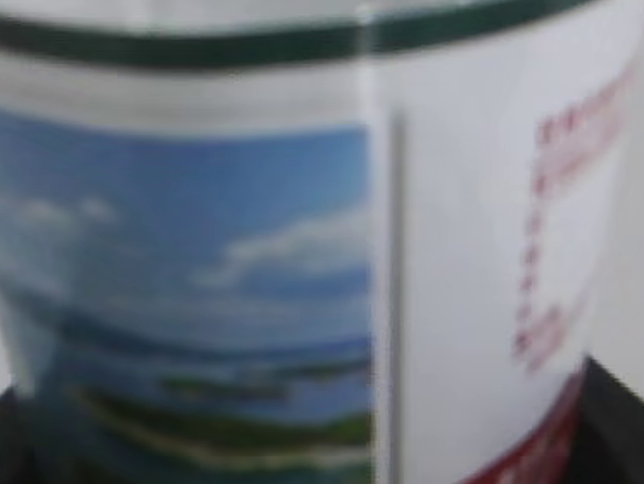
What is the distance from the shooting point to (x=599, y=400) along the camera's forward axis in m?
0.096

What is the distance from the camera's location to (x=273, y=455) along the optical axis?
62 millimetres

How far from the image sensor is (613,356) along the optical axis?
232 mm

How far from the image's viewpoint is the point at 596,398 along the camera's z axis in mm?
96

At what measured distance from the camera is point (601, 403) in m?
0.095

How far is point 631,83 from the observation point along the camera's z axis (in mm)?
247
